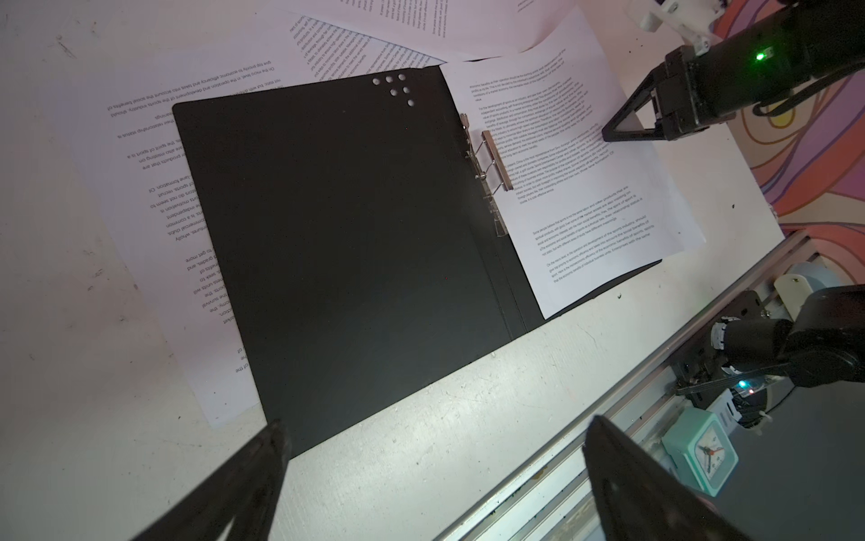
**Question:** If the wrist camera were rolled a half turn about its viewing axis before the shot, which side of the folder would the metal spine clip appear on, right or left? Return JSON.
**Answer:** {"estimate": "left"}

**Question:** If the metal spine clip drifted to the left in the image and the folder didn't move, would the two get closer horizontally? Return JSON.
**Answer:** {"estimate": "yes"}

**Question:** Cropping in from just one edge, from which edge, bottom or top, would the metal spine clip survive longer than the folder? Return JSON.
**Answer:** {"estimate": "bottom"}

